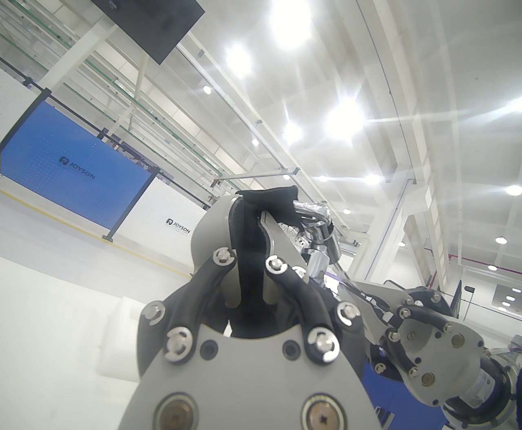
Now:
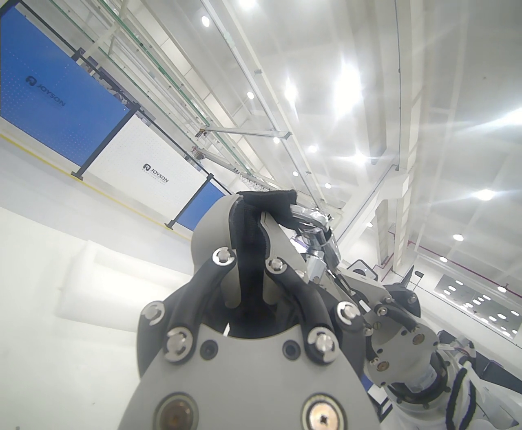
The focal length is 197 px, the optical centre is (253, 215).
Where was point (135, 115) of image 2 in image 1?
[156, 178]
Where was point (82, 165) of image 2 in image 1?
[112, 228]
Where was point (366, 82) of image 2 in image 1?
[361, 109]
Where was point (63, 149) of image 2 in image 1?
[95, 216]
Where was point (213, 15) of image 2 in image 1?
[212, 83]
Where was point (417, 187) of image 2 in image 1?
[441, 196]
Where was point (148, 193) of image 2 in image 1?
[172, 245]
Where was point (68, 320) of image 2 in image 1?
[108, 378]
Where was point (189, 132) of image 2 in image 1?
[205, 183]
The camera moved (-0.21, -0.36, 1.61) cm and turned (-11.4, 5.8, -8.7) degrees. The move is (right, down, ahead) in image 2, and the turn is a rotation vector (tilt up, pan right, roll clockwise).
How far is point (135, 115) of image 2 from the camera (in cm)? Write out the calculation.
In image 1: (156, 178)
Lens distortion: small
Corrected for the turn = (156, 178) rotated by (11.4, -5.8, 8.7) degrees = (133, 113)
Parallax in x = 133 - 135 = -2 px, too small to triangulate
Estimated depth ≈ 239.3 cm
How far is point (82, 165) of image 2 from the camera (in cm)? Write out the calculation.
In image 1: (112, 228)
Lens distortion: too large to triangulate
Estimated depth ≈ 234.8 cm
